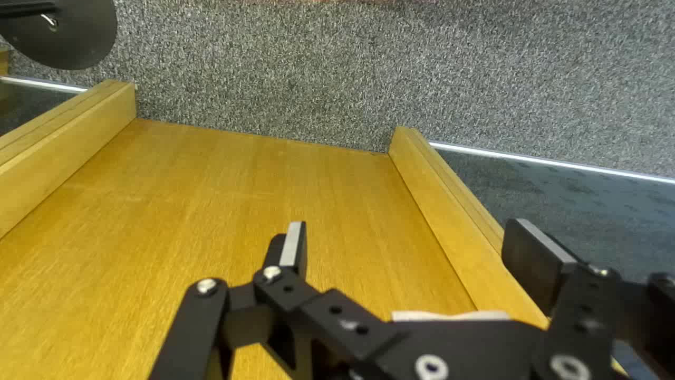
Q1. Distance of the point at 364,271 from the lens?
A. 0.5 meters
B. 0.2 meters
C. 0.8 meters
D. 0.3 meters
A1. C. 0.8 meters

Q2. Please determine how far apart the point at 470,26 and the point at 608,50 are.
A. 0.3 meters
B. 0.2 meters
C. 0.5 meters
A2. C. 0.5 meters

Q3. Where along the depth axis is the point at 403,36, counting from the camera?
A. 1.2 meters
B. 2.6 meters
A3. A. 1.2 meters

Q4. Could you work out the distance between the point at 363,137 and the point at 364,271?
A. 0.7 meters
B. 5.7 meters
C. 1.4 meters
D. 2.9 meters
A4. A. 0.7 meters

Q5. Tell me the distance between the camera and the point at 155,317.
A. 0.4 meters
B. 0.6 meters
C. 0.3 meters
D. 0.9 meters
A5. B. 0.6 meters

